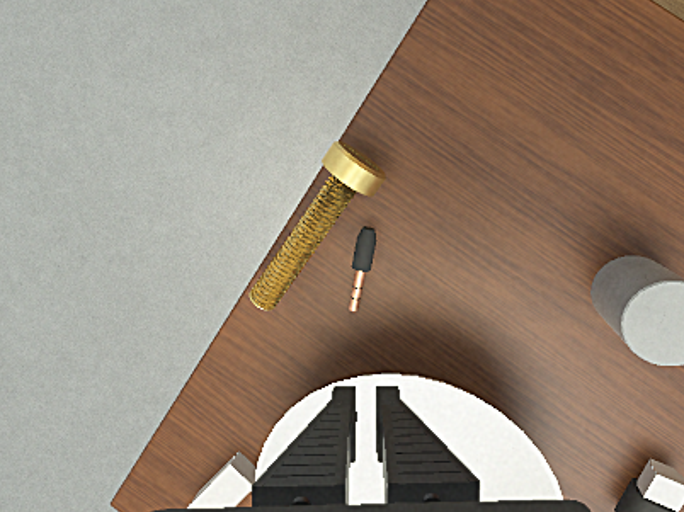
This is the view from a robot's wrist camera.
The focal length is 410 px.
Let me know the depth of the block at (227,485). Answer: Roughly 33.6 cm from the viewpoint.
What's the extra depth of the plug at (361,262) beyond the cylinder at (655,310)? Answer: 6.6 cm behind.
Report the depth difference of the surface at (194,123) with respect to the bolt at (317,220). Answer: It's 99.7 cm deeper.
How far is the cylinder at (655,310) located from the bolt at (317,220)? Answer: I get 18.5 cm.
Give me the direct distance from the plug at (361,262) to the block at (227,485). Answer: It's about 20.3 cm.
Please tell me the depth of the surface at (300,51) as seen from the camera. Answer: 110.6 cm, roughly.
